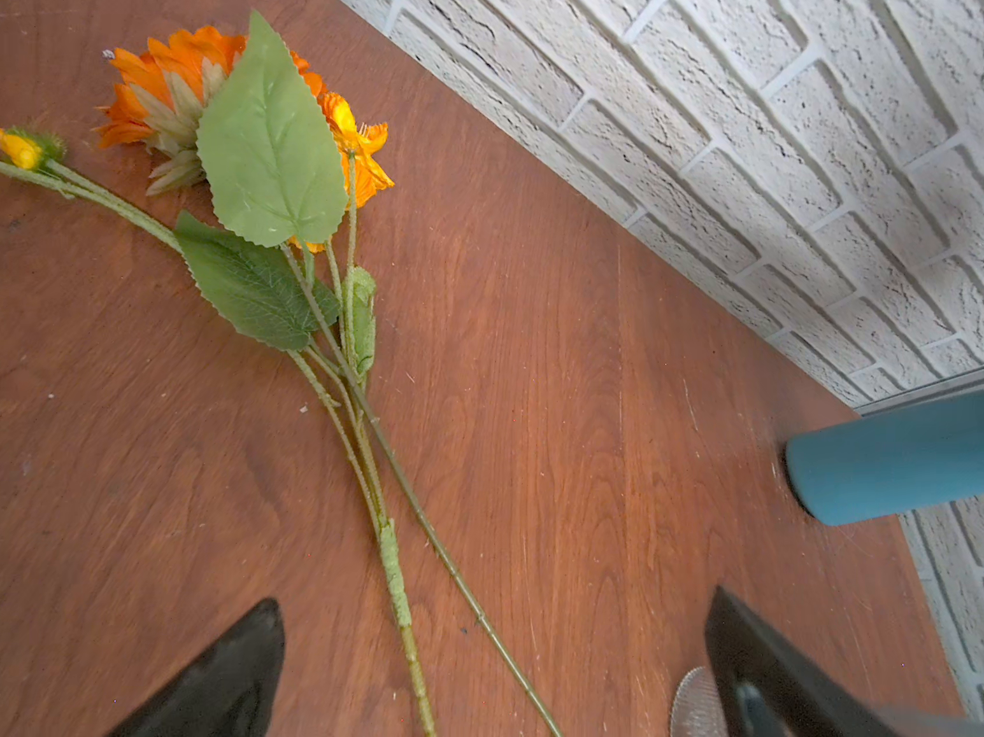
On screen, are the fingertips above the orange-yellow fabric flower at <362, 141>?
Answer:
No.
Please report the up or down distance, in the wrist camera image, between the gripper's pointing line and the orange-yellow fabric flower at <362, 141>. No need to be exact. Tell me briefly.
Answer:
I'd say 9cm up.
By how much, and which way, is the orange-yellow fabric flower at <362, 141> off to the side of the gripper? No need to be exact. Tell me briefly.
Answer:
Should be 8cm to the left.
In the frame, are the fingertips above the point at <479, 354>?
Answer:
No.
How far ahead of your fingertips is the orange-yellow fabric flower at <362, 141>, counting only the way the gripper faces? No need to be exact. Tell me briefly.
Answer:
Still 23cm.
